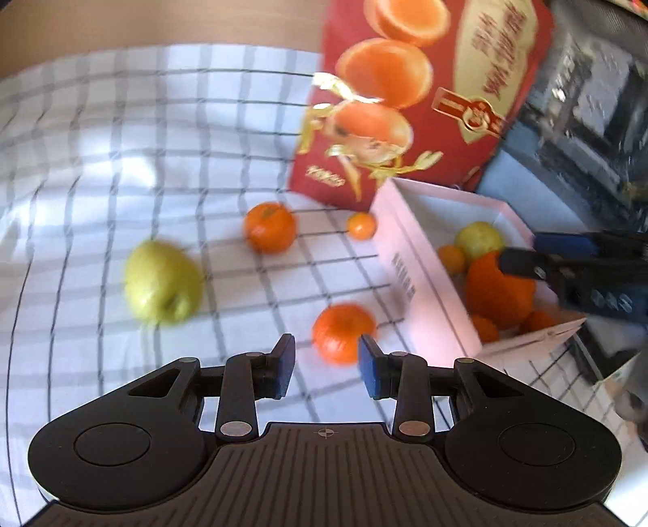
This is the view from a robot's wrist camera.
Query: Ranking pixel (487, 256) and pixel (377, 23) by distance from the camera, which comes out farther?
Result: pixel (487, 256)
Query: Is pixel (361, 29) more distant from the camera than 0.1 m?
Result: yes
Query: Is the distance from the camera to pixel (514, 49) greater than the distance to pixel (506, 212)?
Result: no
Query: Could you check which is nearer to the camera, pixel (300, 140) or pixel (86, 224)?
Result: pixel (86, 224)
